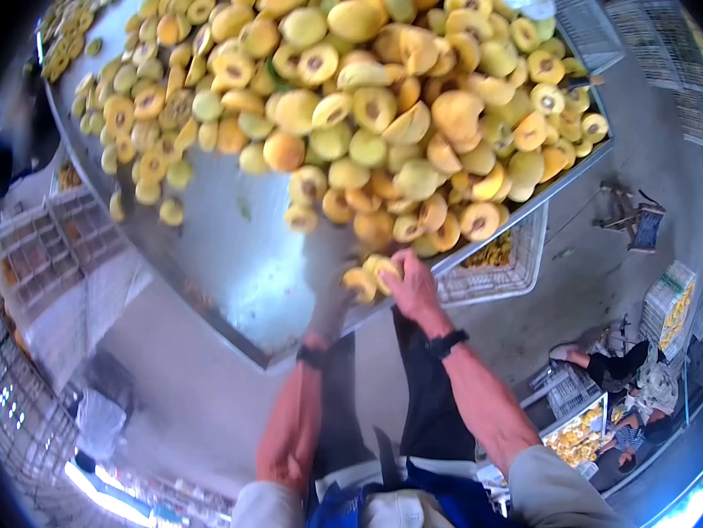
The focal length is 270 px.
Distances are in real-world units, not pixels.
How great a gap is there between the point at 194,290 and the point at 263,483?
52.4 centimetres

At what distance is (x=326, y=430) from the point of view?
22.75 inches

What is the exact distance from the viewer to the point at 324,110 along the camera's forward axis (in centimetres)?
33.7

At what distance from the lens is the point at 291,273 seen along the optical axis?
23.33 inches

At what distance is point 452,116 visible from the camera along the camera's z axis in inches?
11.90

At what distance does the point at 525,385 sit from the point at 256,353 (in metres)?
1.603

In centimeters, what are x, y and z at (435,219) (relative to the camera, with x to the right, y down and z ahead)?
(13.8, -7.5, 42.7)

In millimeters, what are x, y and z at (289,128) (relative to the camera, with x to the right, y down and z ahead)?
(-96, -207, 368)

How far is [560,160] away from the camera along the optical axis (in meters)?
0.349

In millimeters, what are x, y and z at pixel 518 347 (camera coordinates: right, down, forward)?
(895, 449, 1200)

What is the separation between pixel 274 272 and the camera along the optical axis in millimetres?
591

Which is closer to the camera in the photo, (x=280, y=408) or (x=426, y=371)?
(x=280, y=408)

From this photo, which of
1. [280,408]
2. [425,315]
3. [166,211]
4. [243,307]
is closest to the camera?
[280,408]

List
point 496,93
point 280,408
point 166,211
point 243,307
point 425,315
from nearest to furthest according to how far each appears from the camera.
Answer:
1. point 496,93
2. point 280,408
3. point 425,315
4. point 166,211
5. point 243,307

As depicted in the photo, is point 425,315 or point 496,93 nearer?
point 496,93

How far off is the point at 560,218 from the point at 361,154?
975 mm

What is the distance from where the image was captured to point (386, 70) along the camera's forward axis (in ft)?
0.994

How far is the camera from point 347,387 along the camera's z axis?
2.402 feet

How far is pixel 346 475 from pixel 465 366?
0.327 m

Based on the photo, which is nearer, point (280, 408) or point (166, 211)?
point (280, 408)

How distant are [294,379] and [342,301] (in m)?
0.153

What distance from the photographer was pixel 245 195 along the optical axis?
0.511m

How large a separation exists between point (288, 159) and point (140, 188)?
1.216 ft
